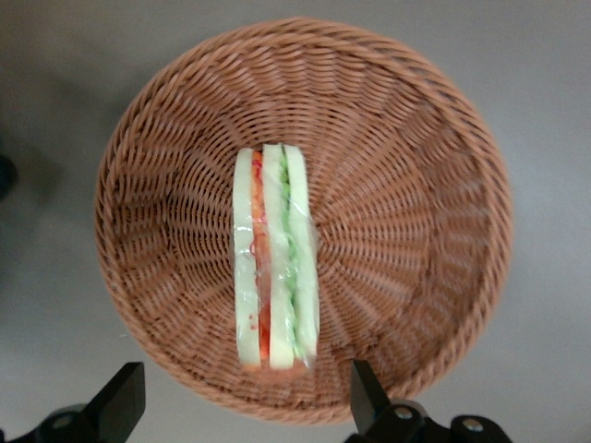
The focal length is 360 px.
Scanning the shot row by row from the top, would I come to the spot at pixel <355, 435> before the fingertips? No.
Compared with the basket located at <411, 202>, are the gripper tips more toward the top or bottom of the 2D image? The gripper tips are closer to the bottom edge than the basket located at <411, 202>.
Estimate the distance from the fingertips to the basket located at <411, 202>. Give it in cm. 17.0cm in a straight line.
